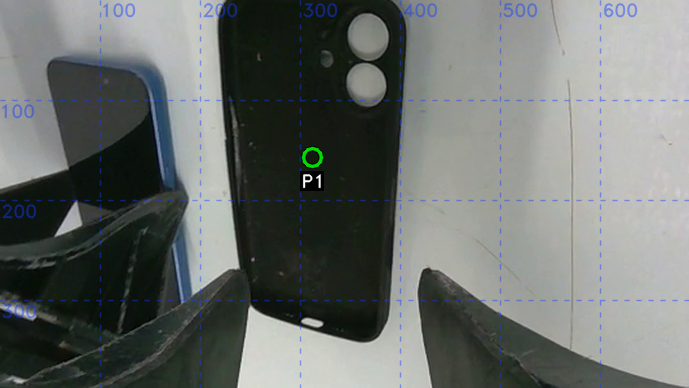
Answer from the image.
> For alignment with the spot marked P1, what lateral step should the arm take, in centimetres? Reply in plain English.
0.7 centimetres left, roughly.
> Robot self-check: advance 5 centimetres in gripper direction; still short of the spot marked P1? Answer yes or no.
yes
